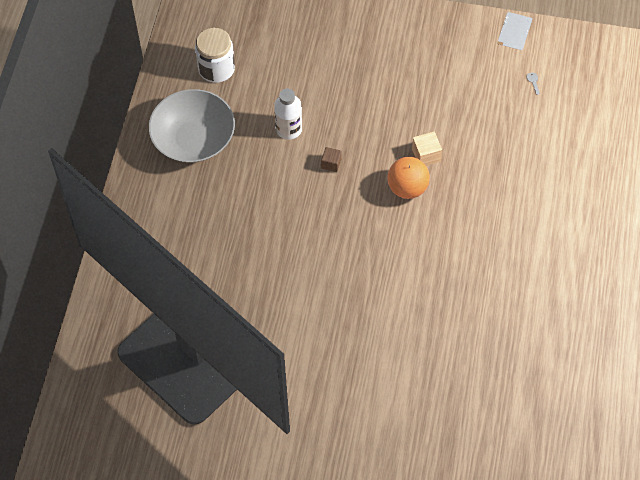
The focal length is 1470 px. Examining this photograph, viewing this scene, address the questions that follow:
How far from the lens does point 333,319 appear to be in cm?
273.4

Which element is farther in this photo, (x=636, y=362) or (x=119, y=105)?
(x=119, y=105)

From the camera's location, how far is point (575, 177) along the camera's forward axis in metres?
2.88

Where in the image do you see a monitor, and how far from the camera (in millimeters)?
(181,309), 2459 millimeters

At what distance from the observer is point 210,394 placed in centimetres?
265.5

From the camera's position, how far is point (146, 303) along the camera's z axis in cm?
261.0

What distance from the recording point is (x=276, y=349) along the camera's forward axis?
2227 mm

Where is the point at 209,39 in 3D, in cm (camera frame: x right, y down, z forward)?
(-22.0, -40.0, 292.4)

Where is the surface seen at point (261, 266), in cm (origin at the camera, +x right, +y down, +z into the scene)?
(-11.1, 5.0, 278.9)

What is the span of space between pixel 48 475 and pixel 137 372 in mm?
243

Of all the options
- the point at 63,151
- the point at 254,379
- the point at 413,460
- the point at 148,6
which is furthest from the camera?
the point at 148,6

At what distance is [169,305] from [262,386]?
22.5cm

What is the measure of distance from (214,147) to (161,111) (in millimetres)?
129

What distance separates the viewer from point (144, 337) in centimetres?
271.0

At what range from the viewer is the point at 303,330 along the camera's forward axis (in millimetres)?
2724

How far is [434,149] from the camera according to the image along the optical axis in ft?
9.37

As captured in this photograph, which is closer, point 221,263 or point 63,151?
point 221,263

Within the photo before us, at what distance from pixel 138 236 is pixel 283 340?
47.1cm
